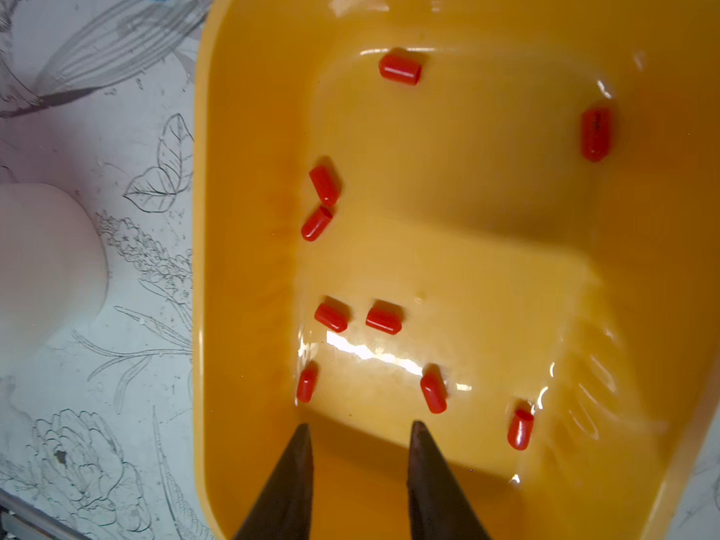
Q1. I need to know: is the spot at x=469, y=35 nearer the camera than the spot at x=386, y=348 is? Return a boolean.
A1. true

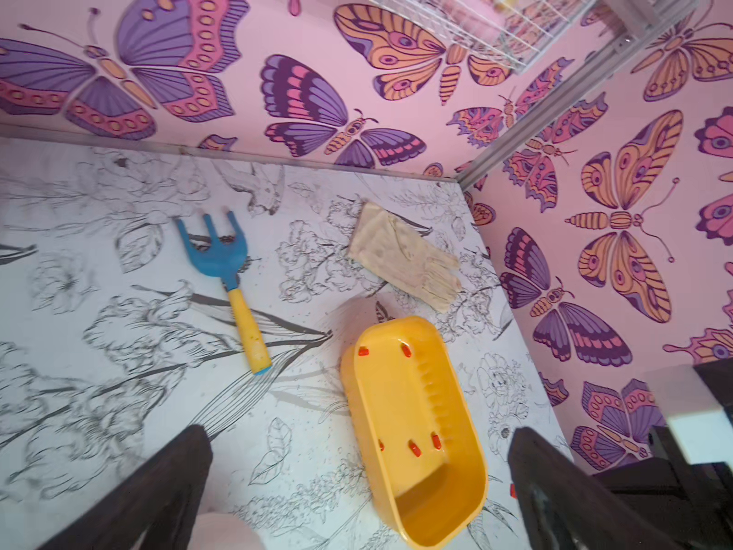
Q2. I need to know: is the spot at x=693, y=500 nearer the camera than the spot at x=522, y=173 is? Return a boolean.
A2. true

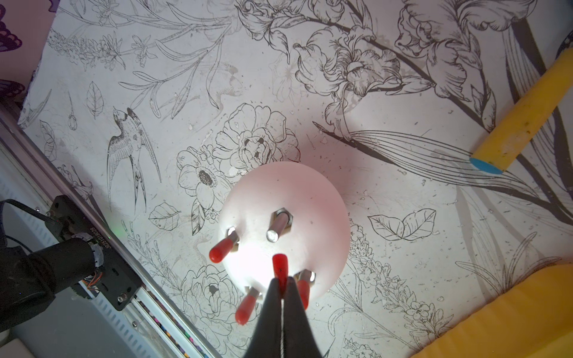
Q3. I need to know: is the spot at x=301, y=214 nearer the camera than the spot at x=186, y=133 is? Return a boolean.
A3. true

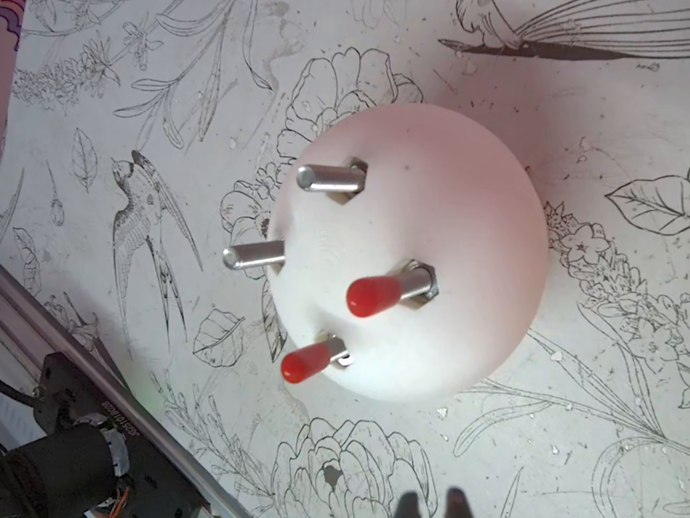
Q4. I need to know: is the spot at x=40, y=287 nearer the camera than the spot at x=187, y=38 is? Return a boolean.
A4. false

